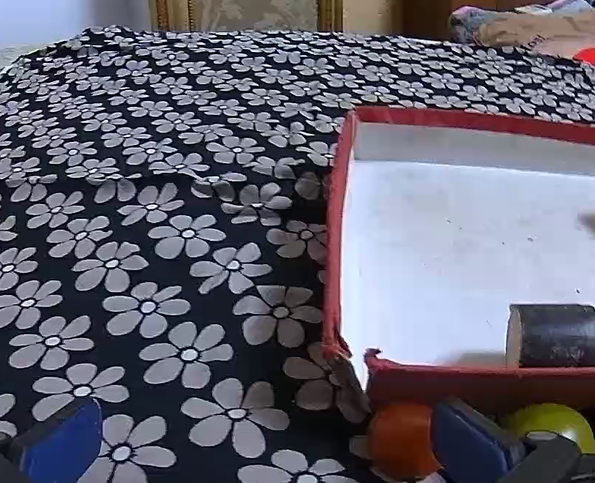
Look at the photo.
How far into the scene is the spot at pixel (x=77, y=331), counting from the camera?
Approximately 8.7 in.
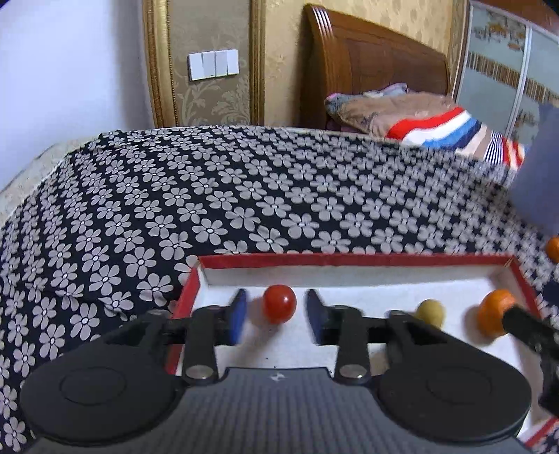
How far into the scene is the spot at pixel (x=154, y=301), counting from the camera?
Approximately 7.7 in.
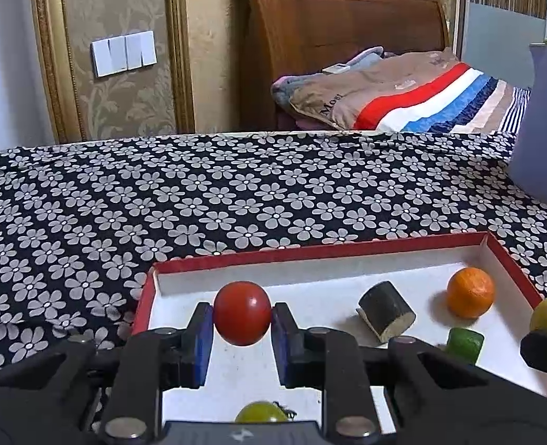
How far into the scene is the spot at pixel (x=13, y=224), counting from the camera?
Approximately 15.7 in.
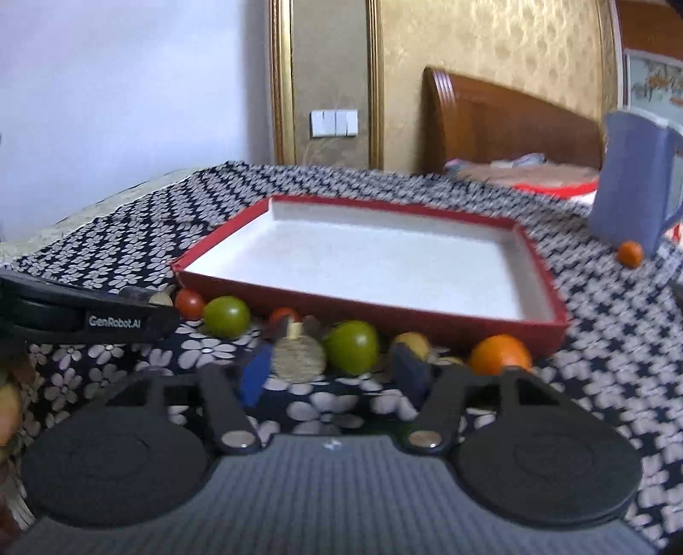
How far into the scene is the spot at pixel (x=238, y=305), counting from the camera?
Approximately 8.9 in.
